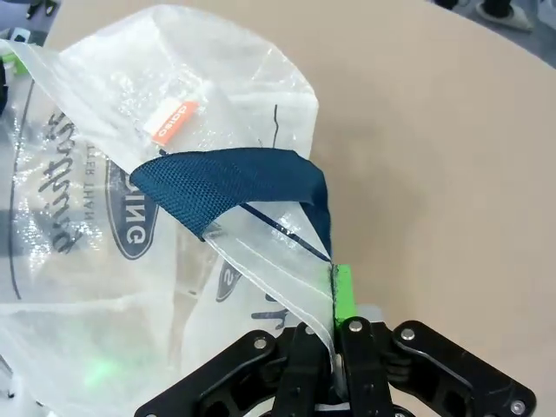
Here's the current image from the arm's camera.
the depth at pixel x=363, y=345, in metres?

Pixel x=363, y=345 sits about 0.090 m away.

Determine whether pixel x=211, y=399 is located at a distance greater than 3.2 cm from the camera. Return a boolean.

true

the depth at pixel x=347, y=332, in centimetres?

About 9.8 cm.

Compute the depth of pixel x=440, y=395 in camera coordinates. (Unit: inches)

Close to 3.1 in.

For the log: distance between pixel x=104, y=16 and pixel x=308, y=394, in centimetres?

50.6 cm or so.

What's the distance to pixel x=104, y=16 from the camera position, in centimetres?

Its depth is about 34.2 cm.

